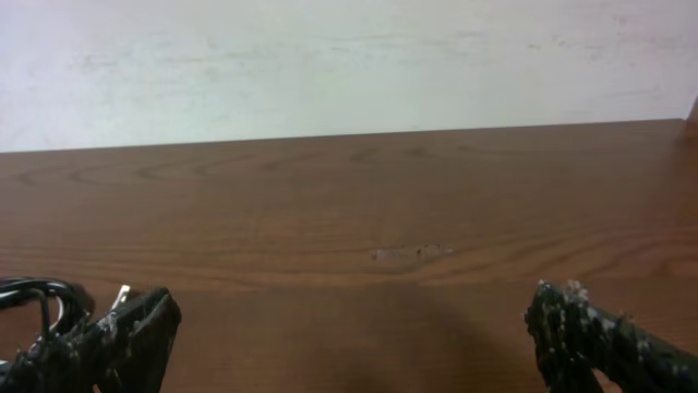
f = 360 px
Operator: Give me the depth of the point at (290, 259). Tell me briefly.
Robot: Roughly 358 millimeters.
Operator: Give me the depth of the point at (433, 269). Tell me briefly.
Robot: Roughly 334 millimeters.
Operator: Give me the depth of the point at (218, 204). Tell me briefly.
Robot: Roughly 453 millimeters.
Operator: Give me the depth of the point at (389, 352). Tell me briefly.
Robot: Roughly 265 millimeters.
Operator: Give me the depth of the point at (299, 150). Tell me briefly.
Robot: Roughly 577 millimeters.
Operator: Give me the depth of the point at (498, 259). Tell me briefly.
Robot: Roughly 341 millimeters.
